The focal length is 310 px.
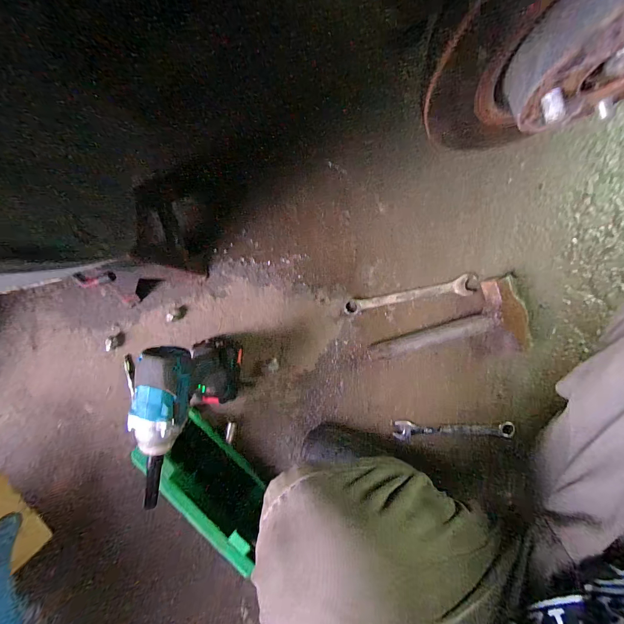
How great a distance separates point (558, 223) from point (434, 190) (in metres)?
0.210

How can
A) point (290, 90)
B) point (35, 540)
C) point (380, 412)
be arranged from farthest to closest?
1. point (380, 412)
2. point (290, 90)
3. point (35, 540)

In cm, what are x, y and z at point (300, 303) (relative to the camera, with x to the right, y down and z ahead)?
(-2.2, -1.5, 57.1)

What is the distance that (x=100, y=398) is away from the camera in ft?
2.061

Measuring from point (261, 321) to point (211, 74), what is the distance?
399 mm

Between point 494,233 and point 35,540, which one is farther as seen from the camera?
point 494,233

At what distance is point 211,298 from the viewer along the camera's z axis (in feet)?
1.910

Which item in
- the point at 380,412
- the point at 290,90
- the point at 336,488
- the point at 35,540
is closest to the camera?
the point at 336,488

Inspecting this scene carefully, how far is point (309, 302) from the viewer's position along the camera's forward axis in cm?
56.9

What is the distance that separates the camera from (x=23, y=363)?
0.629 metres

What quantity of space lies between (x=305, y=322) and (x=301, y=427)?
7.86 inches

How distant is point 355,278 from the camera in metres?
0.557

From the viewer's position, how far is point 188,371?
40.2cm

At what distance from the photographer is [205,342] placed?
557 millimetres

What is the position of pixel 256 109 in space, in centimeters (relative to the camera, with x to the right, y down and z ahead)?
(-9.1, -33.3, 50.6)

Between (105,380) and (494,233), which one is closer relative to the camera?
(494,233)

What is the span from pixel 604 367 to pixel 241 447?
543mm

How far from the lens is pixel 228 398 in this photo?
0.562 meters

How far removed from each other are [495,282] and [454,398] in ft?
0.699

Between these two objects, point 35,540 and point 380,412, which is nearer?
point 35,540

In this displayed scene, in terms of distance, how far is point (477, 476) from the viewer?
533mm

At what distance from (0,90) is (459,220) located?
62.9 cm

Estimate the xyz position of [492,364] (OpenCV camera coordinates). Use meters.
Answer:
(0.320, 0.093, 0.544)
